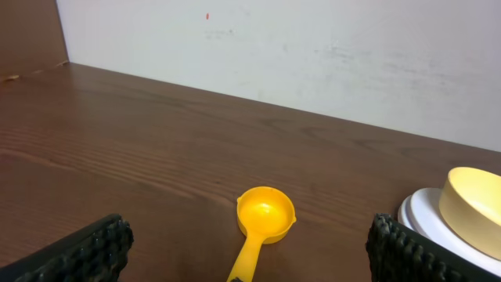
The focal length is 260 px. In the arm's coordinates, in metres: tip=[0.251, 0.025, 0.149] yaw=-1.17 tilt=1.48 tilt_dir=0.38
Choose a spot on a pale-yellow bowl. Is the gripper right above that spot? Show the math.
Pale-yellow bowl: at (482, 222)
Where the gripper would land: below the image
Offset right in the image ≈ 0.247 m
Offset up in the image ≈ 0.109 m
Image right, in the arm's axes = (cos(yaw), sin(yaw)) = (cos(-1.17), sin(-1.17)) = (0.390, -0.921)
Image up, in the arm's axes = (-sin(yaw), cos(yaw)) = (0.921, 0.390)
Move = offset right · image right + offset up · image up = 0.247 · (0.390, -0.921) + 0.109 · (0.921, 0.390) = (0.197, -0.185) m
New position = tip + move = (0.251, 0.025) + (0.197, -0.185) = (0.448, -0.160) m
Distance to move = √(0.197² + (-0.185)²) = 0.270 m
Lined up (within 0.02 m)? 0.270 ≥ 0.02, so no
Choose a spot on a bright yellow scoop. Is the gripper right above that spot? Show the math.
Bright yellow scoop: at (264, 207)
Where the gripper would land: below the image
Offset right in the image ≈ 0.040 m
Offset up in the image ≈ 0.159 m
Image right, in the arm's axes = (cos(yaw), sin(yaw)) = (cos(-1.17), sin(-1.17)) = (0.390, -0.921)
Image up, in the arm's axes = (-sin(yaw), cos(yaw)) = (0.921, 0.390)
Move = offset right · image right + offset up · image up = 0.040 · (0.390, -0.921) + 0.159 · (0.921, 0.390) = (0.162, 0.025) m
New position = tip + move = (0.251, 0.025) + (0.162, 0.025) = (0.413, 0.050) m
Distance to move = √(0.162² + 0.025²) = 0.164 m
Lined up (within 0.02 m)? 0.164 ≥ 0.02, so no
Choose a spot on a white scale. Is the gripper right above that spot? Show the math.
White scale: at (419, 216)
Where the gripper would land: below the image
Offset right in the image ≈ 0.219 m
Offset up in the image ≈ 0.144 m
Image right, in the arm's axes = (cos(yaw), sin(yaw)) = (cos(-1.17), sin(-1.17)) = (0.390, -0.921)
Image up, in the arm's axes = (-sin(yaw), cos(yaw)) = (0.921, 0.390)
Move = offset right · image right + offset up · image up = 0.219 · (0.390, -0.921) + 0.144 · (0.921, 0.390) = (0.218, -0.146) m
New position = tip + move = (0.251, 0.025) + (0.218, -0.146) = (0.469, -0.121) m
Distance to move = √(0.218² + (-0.146)²) = 0.262 m
Lined up (within 0.02 m)? 0.262 ≥ 0.02, so no
